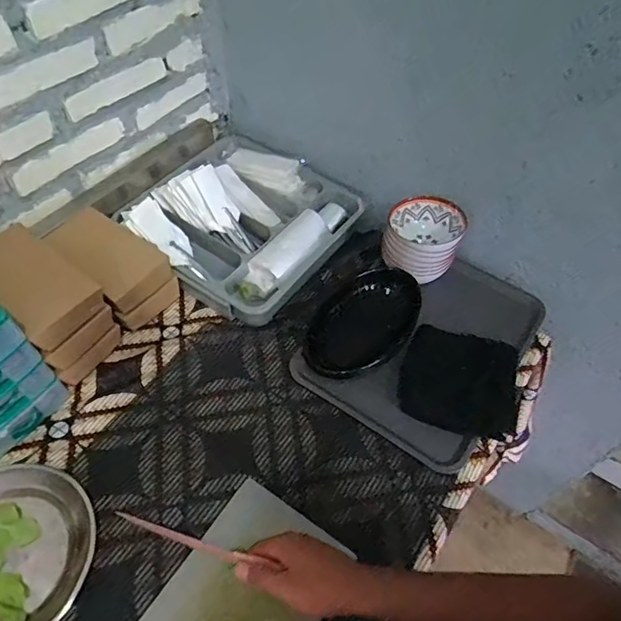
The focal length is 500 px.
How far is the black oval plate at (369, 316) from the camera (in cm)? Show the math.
Endpoints: (313, 370), (414, 279)
True size ≈ 21.3 cm
Size in the image = √((414 − 313)² + (370 − 279)²) = 136 px
Distance = focal length × true size / size in the image = 500 × 21.3 / 136 = 78.3 cm
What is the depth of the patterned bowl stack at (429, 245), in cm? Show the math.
Endpoints: (452, 202), (418, 283)
True size ≈ 14.3 cm
Size in the image = √((452 − 418)² + (283 − 202)²) = 88 px
Distance = focal length × true size / size in the image = 500 × 14.3 / 88 = 81.2 cm
